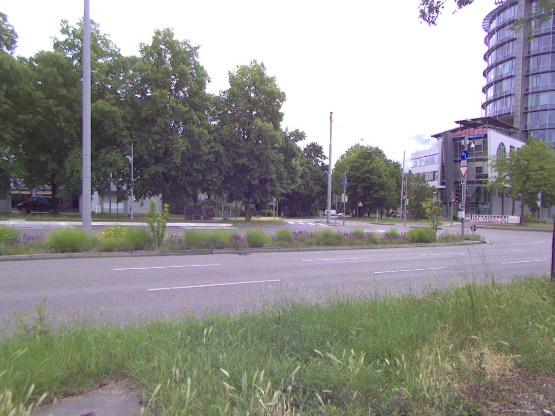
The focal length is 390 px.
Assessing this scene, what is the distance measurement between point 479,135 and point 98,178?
60.9 m

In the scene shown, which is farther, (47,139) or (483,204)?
(483,204)

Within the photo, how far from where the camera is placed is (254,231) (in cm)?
1629

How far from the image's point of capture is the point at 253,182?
116ft

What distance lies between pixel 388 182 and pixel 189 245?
51995mm

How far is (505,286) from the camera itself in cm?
660

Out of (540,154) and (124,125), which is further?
(540,154)

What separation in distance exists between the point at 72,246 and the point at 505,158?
52.8m

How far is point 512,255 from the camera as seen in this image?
15.4 meters

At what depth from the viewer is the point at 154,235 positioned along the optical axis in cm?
1527

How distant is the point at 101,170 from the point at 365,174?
43.5m

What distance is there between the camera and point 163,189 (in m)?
32.8

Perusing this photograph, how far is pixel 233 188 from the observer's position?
131ft

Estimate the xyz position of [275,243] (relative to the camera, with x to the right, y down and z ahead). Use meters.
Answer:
(-0.13, 1.46, 16.41)

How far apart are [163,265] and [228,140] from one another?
25.5 metres

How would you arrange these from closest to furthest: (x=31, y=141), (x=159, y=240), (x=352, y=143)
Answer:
(x=159, y=240) → (x=31, y=141) → (x=352, y=143)

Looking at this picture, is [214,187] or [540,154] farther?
[540,154]

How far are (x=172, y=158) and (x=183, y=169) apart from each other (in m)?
1.57

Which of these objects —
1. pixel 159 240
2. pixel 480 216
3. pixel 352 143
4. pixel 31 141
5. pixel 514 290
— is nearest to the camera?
pixel 514 290

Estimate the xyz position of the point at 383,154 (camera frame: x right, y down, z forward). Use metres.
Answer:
(18.95, -9.25, 71.85)

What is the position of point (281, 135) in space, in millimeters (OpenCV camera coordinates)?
(257, -6347, 35606)

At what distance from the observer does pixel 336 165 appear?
228ft

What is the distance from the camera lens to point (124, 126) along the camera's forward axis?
31.3m
